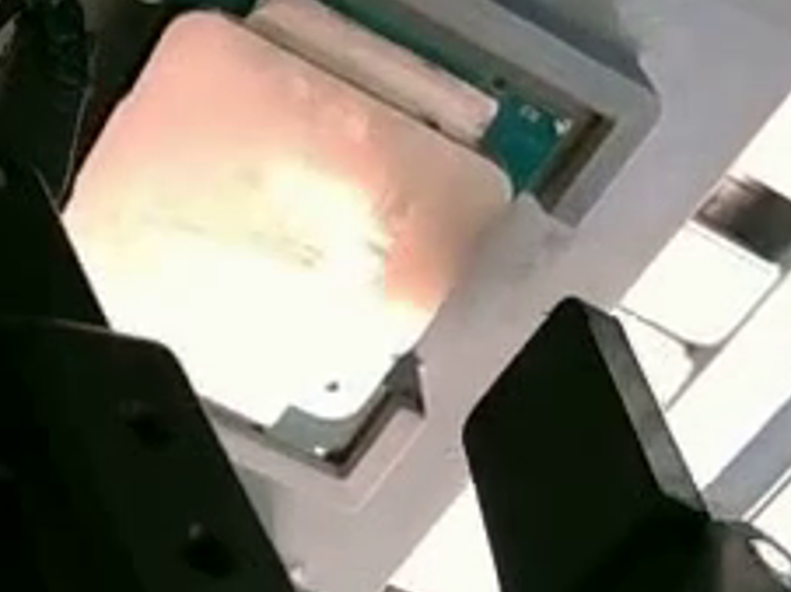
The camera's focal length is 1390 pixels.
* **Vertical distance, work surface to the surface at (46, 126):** 0.031 meters
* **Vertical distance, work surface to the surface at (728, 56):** 0.000 meters
